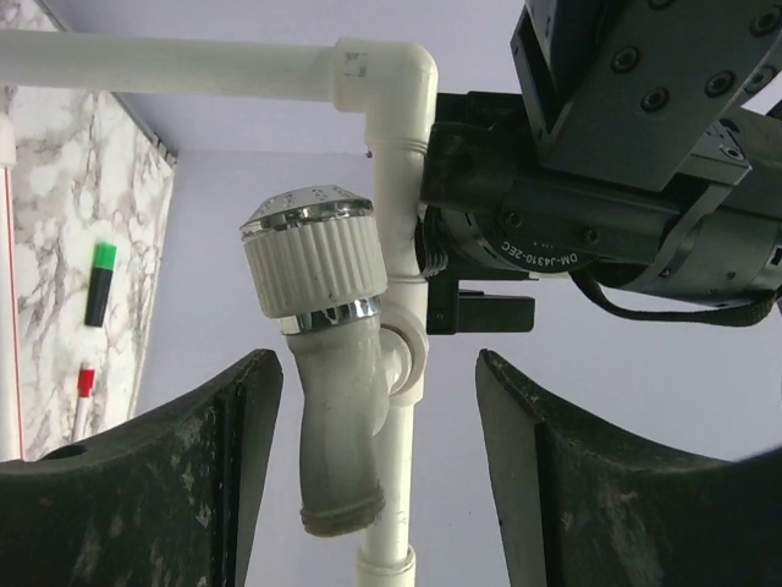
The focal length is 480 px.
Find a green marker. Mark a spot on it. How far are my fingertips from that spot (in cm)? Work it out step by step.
Where the fingertips would meet: at (376, 359), depth ≈ 14.9 cm
Green marker: at (104, 257), depth ≈ 59.6 cm
Ahead = object depth - fingertip depth = 59.6 - 14.9 = 44.7 cm
Right of the fingertips ≈ -35.9 cm
Down from the fingertips ≈ -6.9 cm
Distance = sqrt(ahead^2 + right^2 + down^2) = sqrt(44.7^2 + (-35.9)^2 + (-6.9)^2) = 57.7 cm
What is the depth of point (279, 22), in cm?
56.8
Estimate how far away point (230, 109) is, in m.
0.724
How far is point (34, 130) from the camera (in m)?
0.488
